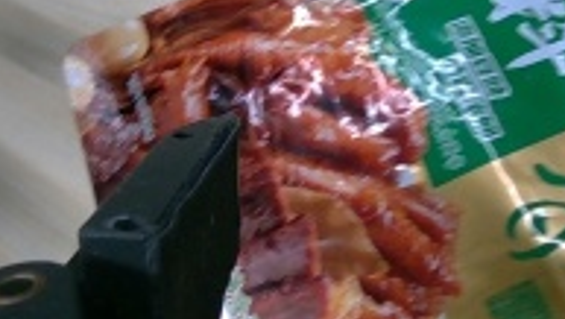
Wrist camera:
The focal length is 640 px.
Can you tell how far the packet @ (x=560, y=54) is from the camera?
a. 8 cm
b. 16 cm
b

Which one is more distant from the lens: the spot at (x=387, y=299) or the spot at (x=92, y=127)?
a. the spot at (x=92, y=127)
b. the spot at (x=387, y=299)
a

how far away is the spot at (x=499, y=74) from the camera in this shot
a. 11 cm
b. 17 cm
b

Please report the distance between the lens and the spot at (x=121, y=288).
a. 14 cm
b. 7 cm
b

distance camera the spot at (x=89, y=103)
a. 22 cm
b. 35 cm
a

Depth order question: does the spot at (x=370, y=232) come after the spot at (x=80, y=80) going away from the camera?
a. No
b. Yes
a

